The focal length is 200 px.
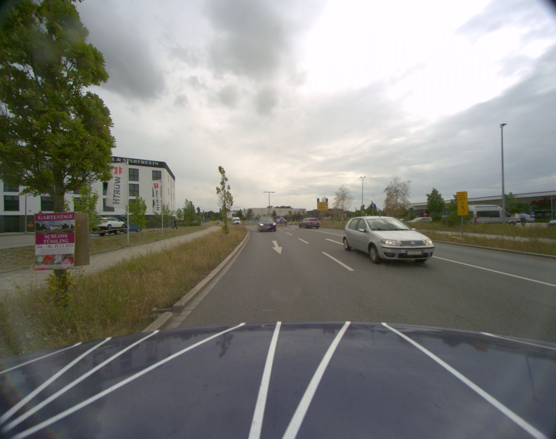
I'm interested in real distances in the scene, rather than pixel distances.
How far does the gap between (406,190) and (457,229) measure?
9.70m

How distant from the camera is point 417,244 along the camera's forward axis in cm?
570

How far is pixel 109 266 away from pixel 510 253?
14195mm

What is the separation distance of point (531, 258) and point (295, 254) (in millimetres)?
8649

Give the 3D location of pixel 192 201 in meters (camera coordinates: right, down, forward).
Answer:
(-22.77, -4.63, 54.66)

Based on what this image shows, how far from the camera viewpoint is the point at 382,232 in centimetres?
755

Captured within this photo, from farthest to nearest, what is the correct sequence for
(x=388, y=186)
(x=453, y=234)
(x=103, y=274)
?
(x=388, y=186) → (x=453, y=234) → (x=103, y=274)

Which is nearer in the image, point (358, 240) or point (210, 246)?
point (358, 240)

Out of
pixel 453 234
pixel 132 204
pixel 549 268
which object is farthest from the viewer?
pixel 132 204

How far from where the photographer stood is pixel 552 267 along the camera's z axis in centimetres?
636

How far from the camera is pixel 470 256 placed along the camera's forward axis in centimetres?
807

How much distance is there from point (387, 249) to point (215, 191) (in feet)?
40.7

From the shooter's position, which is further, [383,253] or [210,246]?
[210,246]

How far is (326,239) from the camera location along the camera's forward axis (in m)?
14.4

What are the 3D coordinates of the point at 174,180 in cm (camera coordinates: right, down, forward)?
(-2900, -1079, 5736)

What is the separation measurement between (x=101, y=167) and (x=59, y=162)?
68 centimetres

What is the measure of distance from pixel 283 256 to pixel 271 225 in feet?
46.0

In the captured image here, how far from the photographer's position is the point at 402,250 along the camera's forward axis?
18.3 ft

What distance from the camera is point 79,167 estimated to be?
3.06m

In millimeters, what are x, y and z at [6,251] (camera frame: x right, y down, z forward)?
(-17039, 2023, 12912)

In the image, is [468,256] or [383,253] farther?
[468,256]

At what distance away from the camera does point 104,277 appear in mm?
5513

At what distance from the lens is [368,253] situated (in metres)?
6.64
